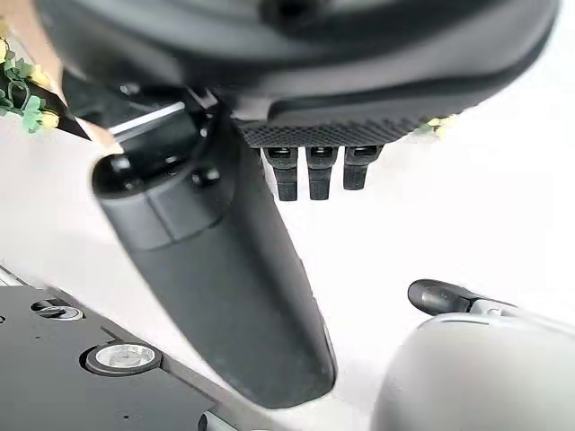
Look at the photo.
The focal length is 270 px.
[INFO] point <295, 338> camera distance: 7.4 cm
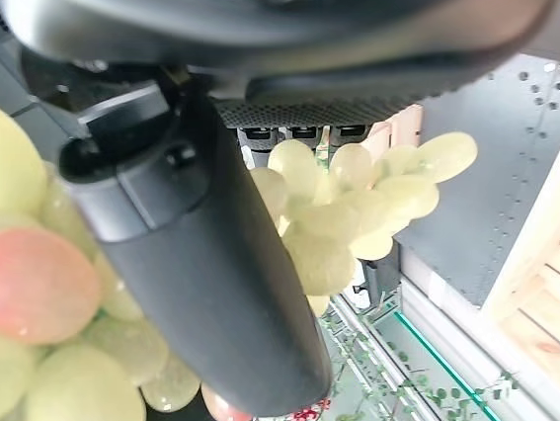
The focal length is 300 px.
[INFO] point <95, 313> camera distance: 6.8 cm
